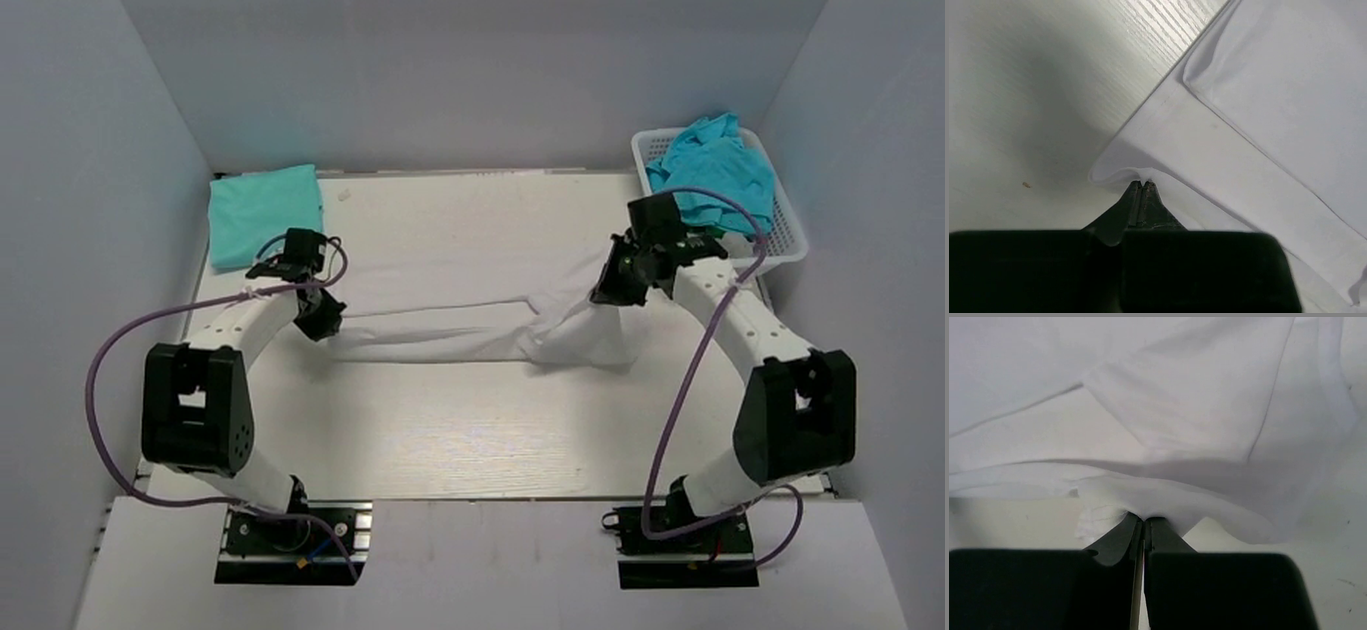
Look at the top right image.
The camera is separated from the point at (1241, 184) by 227 mm.
Looking at the point at (1154, 42) and the point at (1132, 189), the camera sits closer to the point at (1132, 189).
Looking at the point at (1190, 20) and the point at (1068, 199), the camera sits closer to the point at (1190, 20).
